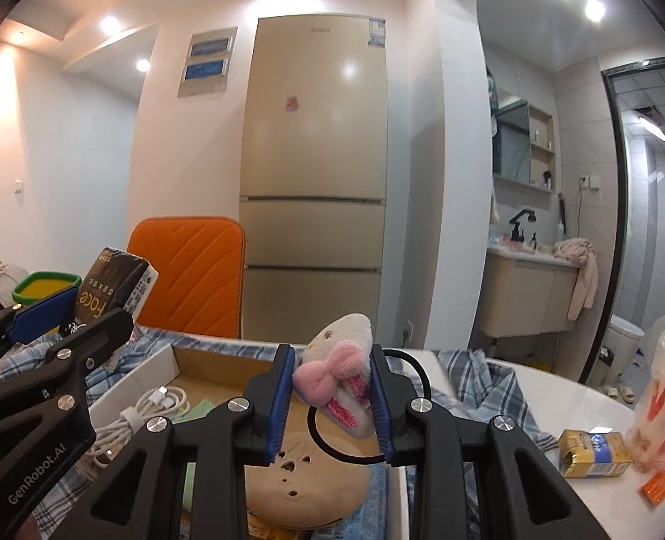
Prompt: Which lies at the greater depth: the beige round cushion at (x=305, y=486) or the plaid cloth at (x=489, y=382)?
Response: the plaid cloth

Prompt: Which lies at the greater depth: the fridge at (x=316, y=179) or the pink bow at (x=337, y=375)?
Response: the fridge

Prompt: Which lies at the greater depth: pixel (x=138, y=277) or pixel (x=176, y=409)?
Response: pixel (x=176, y=409)

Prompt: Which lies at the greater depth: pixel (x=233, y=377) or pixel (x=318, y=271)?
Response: pixel (x=318, y=271)

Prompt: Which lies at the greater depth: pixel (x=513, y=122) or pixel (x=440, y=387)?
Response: pixel (x=513, y=122)

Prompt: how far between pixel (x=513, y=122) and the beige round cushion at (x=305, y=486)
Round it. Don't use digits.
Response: one hundred ninety-nine centimetres

